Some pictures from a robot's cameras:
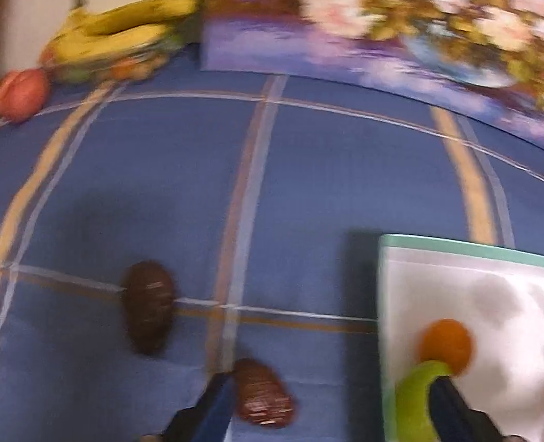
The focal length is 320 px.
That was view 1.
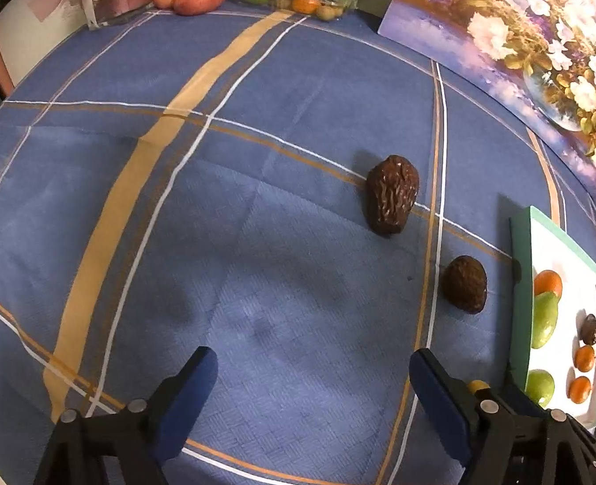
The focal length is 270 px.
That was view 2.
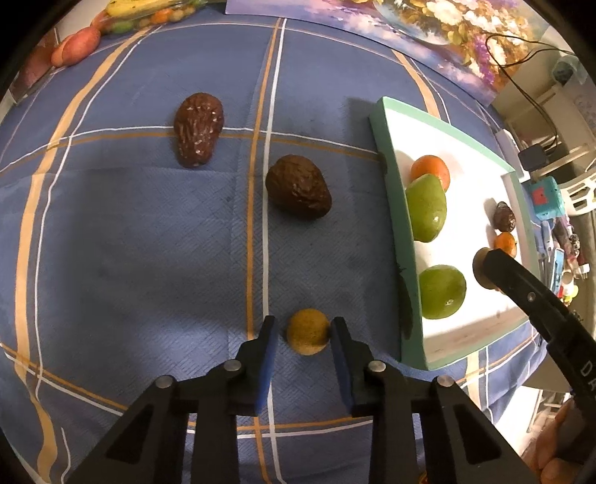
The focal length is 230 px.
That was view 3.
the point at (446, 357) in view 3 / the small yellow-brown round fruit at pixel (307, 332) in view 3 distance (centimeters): 12.0
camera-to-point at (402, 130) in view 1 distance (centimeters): 31.6
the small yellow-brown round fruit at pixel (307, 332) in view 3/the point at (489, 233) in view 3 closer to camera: small yellow-brown round fruit at pixel (307, 332) in view 3
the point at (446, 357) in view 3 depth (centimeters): 14.4
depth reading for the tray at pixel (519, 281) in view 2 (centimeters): 18.3
